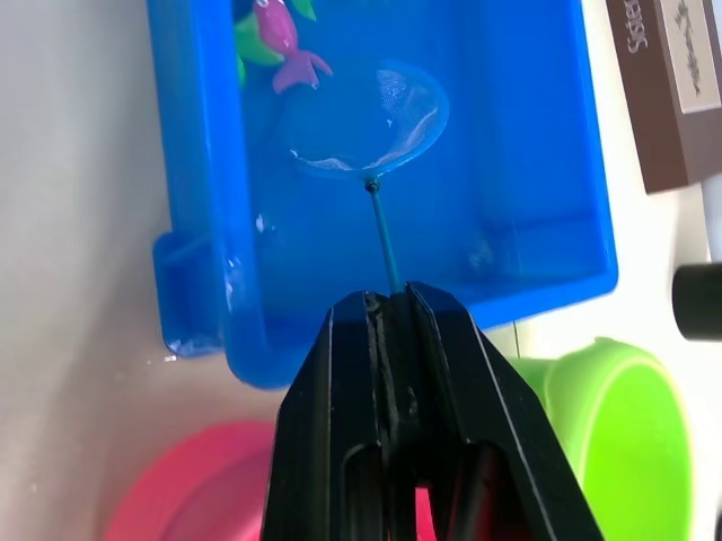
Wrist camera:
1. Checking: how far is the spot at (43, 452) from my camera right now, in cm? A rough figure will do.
15 centimeters
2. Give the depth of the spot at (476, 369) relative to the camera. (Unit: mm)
63 millimeters
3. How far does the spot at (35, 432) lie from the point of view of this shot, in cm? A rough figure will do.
15 centimeters
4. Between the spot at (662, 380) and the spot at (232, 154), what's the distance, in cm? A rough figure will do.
21 centimeters
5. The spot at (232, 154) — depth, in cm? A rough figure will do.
11 centimeters
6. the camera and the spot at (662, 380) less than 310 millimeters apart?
yes
